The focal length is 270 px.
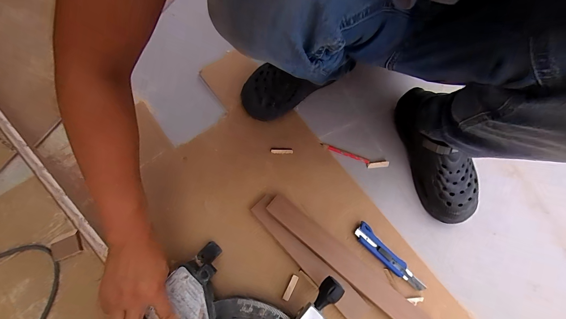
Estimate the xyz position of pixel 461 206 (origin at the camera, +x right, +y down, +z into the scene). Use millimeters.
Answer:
(361, 96, 546)

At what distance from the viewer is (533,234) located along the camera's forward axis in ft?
1.930

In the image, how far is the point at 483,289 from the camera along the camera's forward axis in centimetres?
55.8

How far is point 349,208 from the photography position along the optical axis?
59.2 centimetres

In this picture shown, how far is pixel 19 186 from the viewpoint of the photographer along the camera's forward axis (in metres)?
0.544

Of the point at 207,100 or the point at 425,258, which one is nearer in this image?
the point at 425,258

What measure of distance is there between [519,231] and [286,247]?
20.02 inches

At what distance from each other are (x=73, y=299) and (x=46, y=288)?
0.061m

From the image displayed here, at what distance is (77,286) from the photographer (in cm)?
52.9

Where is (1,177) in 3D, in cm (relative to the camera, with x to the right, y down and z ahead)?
(-59.1, 3.7, 56.6)

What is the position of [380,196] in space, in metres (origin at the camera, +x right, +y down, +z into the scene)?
(0.215, 0.081, 0.596)

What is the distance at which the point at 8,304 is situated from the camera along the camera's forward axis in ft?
1.719

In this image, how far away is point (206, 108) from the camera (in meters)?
0.641

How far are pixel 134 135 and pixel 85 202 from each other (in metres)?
0.313

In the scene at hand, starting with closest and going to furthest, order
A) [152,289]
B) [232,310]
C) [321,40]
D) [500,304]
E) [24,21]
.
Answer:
[321,40]
[152,289]
[232,310]
[500,304]
[24,21]

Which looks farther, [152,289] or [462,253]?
[462,253]

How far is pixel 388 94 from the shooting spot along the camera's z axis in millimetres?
652

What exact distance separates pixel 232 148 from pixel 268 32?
406 mm

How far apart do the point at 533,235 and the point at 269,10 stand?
72.7cm

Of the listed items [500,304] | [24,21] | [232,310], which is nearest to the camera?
[232,310]

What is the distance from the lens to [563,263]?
22.60 inches

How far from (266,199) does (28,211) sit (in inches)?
18.62
